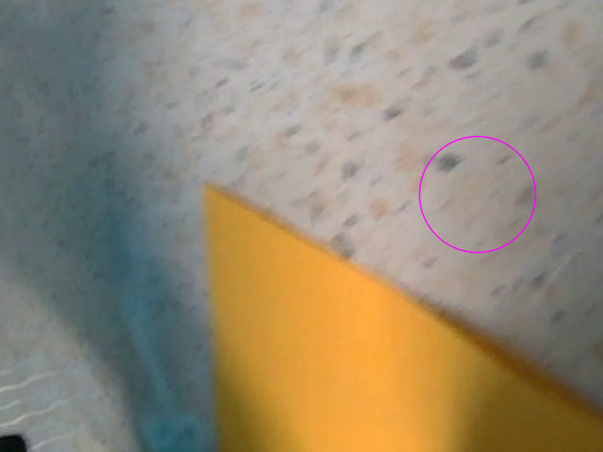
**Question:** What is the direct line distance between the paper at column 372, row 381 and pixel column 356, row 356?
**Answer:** Around 0.5 centimeters

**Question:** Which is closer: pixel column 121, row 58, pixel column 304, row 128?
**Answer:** Pixel column 304, row 128

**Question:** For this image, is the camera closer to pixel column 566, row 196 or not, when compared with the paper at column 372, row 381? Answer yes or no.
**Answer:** Yes

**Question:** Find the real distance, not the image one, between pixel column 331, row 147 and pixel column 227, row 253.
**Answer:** Around 4.6 centimeters

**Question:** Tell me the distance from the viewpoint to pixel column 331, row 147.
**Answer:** Around 11.0 centimeters

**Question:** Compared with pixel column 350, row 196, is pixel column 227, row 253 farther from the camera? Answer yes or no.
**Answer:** Yes

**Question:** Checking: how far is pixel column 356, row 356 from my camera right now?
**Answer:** Around 11.5 centimeters

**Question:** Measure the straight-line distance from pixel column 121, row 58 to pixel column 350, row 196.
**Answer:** Around 8.5 centimeters

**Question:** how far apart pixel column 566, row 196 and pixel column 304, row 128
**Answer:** Around 5.0 centimeters

